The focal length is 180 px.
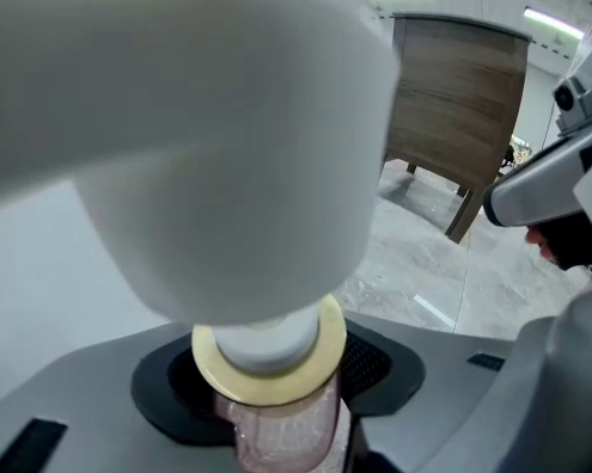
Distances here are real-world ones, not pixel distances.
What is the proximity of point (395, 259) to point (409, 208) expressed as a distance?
395 millimetres

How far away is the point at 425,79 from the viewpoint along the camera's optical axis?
405mm

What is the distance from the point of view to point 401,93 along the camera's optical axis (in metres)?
0.483

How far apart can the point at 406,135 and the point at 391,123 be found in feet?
0.228

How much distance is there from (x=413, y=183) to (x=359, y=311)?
1.023 meters

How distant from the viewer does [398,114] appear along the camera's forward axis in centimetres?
52.7

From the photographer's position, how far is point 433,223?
656 millimetres

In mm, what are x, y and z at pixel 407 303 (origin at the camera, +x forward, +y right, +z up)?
(369, 252, -155)

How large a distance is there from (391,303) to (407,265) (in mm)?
149

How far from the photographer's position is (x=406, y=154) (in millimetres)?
583

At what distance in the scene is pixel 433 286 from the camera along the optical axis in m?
0.412

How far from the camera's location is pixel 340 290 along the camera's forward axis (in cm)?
38.7

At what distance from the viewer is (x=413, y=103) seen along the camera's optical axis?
476 mm

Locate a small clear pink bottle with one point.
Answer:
(282,434)

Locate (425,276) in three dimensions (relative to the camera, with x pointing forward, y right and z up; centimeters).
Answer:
(43.6, 35.0, -11.2)
